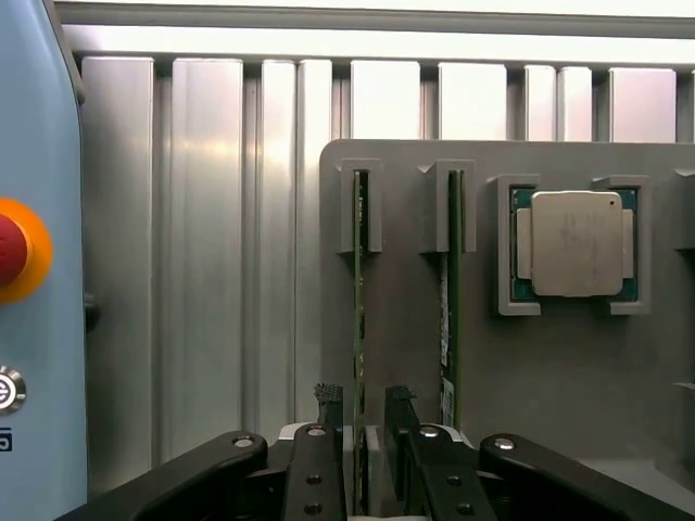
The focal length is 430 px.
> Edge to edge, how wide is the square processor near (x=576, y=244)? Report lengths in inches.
approximately 1.5 in
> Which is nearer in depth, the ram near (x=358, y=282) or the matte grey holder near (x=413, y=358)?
the ram
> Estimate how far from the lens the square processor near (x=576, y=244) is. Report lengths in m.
approximately 0.173 m
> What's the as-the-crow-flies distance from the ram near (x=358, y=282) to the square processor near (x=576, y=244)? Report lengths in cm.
approximately 9.1 cm
